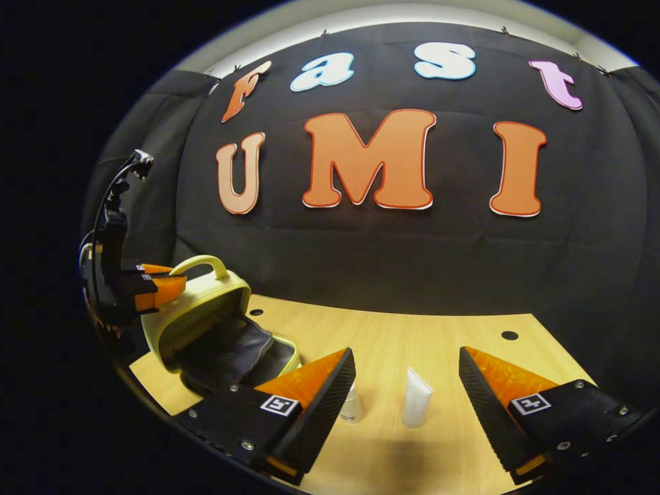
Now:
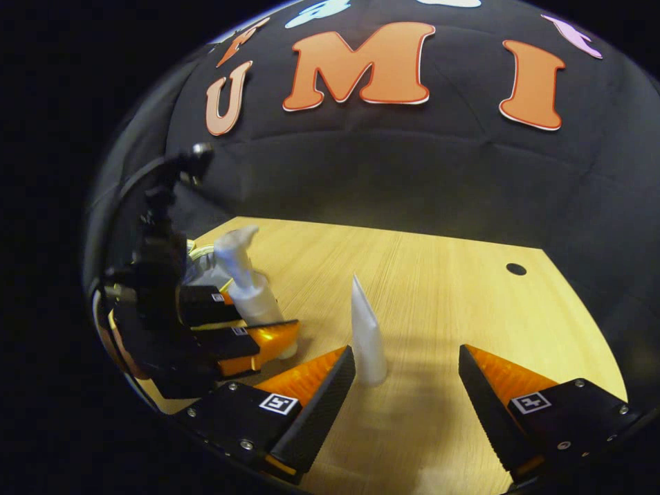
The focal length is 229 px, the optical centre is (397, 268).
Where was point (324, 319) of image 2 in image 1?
[364, 395]
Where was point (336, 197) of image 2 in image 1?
[353, 286]
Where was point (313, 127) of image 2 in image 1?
[332, 224]
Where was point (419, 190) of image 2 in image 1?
[426, 280]
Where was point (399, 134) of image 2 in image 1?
[408, 235]
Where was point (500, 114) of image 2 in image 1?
[490, 211]
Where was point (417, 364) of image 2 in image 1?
[444, 420]
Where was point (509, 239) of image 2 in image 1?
[503, 311]
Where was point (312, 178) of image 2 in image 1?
[331, 269]
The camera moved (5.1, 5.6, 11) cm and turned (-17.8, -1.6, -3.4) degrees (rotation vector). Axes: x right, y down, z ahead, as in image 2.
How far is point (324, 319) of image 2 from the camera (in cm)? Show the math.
Same point in image 1: (364, 395)
Lens distortion: too large to triangulate
Depth by eye ≈ 34.6 cm
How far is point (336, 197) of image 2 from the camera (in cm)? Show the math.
Same point in image 1: (353, 286)
Lens distortion: too large to triangulate
Depth by eye ≈ 57.5 cm
